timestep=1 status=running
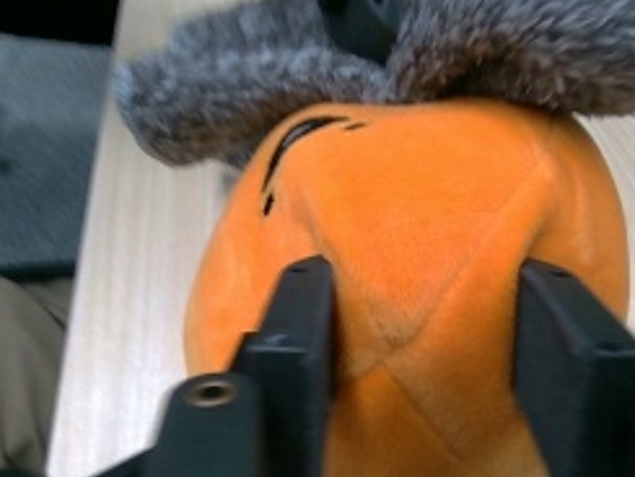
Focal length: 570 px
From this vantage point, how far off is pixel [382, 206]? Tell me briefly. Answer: The depth is 9.4 cm.
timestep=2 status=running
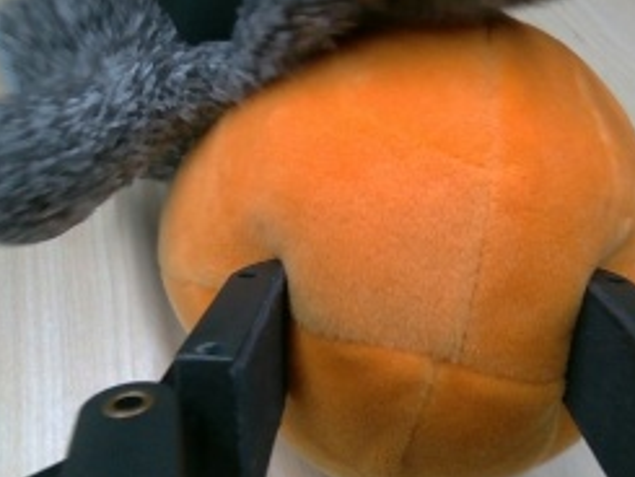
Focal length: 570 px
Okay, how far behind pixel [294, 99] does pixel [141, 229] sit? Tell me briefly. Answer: Just about 13.6 cm.
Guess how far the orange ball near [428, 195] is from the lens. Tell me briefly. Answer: Looks like 8.0 cm.
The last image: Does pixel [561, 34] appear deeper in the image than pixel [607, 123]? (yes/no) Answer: yes
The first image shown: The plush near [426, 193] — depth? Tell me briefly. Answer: Somewhere near 9.5 cm.
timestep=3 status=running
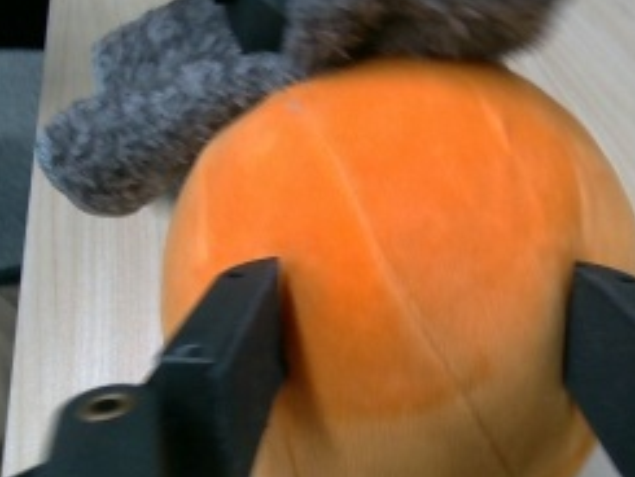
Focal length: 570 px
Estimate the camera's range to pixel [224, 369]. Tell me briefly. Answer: Maybe 6.7 cm.
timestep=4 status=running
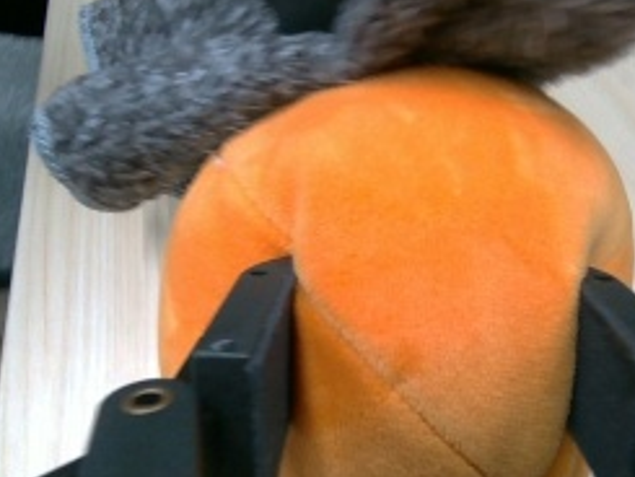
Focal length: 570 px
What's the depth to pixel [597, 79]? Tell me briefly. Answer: Around 34.3 cm.
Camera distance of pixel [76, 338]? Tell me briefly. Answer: I'd estimate 21.2 cm.
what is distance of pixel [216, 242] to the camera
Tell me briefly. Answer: It's 10.5 cm away.
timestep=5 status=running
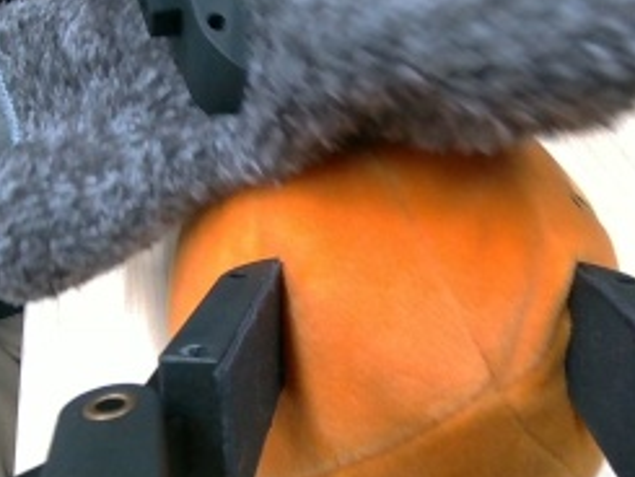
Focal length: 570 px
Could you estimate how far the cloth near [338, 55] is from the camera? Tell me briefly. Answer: About 8.4 cm from the camera.
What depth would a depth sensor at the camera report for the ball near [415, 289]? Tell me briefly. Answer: It's 8.4 cm away.
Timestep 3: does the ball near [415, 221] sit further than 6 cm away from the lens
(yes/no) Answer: yes
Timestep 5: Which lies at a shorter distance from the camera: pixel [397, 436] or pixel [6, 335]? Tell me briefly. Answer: Closer: pixel [397, 436]
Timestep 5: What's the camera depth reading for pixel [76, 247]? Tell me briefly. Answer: I'd estimate 11.9 cm.
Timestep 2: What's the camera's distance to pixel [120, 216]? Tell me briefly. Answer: Somewhere near 24.7 cm.
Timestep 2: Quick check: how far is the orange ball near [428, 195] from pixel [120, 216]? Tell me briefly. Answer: Close to 19.4 cm.
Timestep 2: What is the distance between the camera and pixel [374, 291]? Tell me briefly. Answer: Close to 8.1 cm.
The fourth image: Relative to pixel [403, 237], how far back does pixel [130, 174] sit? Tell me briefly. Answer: I'd say 6.9 cm.
